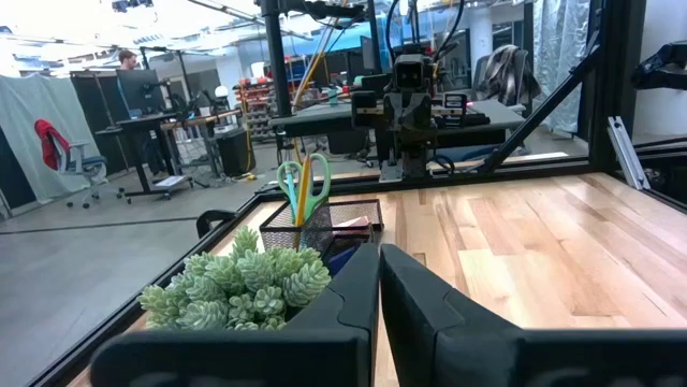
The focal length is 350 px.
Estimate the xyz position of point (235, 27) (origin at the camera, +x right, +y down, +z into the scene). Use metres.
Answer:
(-1.455, -2.221, 4.523)

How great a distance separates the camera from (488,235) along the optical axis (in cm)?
50.1

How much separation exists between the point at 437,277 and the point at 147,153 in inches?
173.35

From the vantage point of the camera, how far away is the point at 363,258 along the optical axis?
3.63 inches

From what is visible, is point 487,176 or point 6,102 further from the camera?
point 6,102

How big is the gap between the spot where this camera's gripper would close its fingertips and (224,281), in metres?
0.160

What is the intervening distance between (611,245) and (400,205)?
0.327 m

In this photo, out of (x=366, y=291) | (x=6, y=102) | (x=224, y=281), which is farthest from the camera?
(x=6, y=102)

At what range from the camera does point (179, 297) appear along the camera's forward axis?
0.775ft

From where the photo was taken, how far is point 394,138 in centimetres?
75.4

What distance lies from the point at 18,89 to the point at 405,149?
4.508m

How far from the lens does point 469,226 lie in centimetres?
53.9

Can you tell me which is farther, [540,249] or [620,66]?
[620,66]

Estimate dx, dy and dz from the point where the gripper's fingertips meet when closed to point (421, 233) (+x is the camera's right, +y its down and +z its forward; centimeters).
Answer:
(10.5, 3.8, 42.9)

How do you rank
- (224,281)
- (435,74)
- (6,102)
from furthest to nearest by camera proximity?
1. (6,102)
2. (435,74)
3. (224,281)

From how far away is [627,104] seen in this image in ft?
2.097

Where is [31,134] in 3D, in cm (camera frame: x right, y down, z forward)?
(-327.5, -64.6, 357.2)

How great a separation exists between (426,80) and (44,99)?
15.078 ft

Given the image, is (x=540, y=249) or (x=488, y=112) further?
(x=488, y=112)

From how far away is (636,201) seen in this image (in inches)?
21.23

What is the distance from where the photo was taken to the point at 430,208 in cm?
62.9

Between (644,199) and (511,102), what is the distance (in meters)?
2.033

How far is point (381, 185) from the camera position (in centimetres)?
75.8

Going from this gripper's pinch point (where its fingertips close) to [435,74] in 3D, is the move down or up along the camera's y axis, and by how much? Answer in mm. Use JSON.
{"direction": "up", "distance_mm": 224}

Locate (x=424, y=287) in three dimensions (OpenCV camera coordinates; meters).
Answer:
(0.017, 0.019, 0.074)

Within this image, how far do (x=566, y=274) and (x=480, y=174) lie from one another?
353 millimetres

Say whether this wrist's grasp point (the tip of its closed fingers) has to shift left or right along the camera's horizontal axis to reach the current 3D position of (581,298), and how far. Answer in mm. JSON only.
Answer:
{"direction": "right", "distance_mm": 230}
